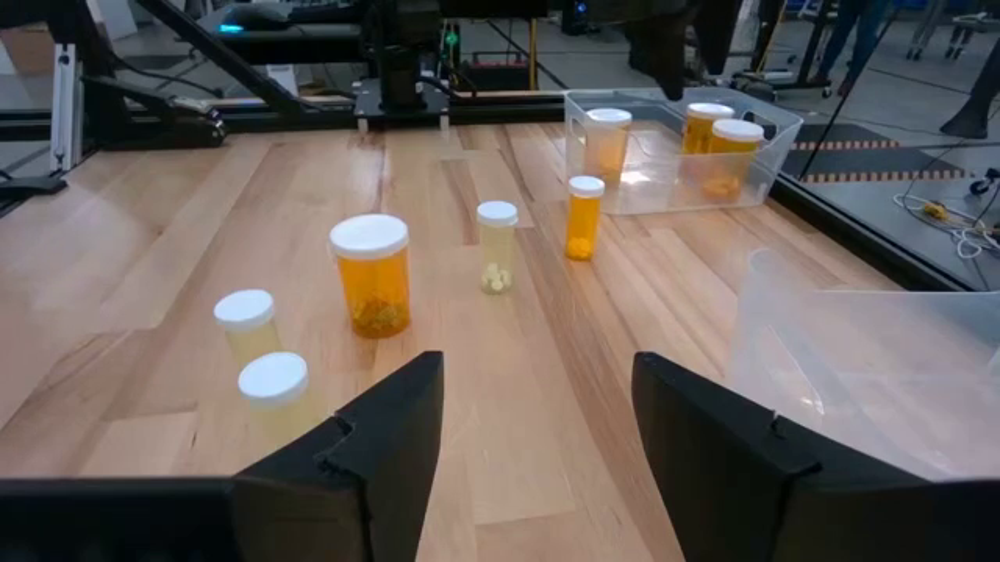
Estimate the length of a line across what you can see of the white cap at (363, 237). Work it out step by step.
Actual span ≈ 4.5 cm
Endpoints: (330, 237), (407, 237)
Span in the image = 407 - 330 = 77 px
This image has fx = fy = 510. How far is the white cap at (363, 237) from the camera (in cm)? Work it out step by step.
Distance = focal length · actual span / span in the image = 510 · 4.5 / 77 = 29.8 cm
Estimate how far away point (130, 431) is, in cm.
26.0
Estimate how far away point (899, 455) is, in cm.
24.9
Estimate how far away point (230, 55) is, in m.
0.635
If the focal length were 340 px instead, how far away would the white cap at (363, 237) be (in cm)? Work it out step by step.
Distance = focal length · actual span / span in the image = 340 · 4.5 / 77 = 19.9 cm
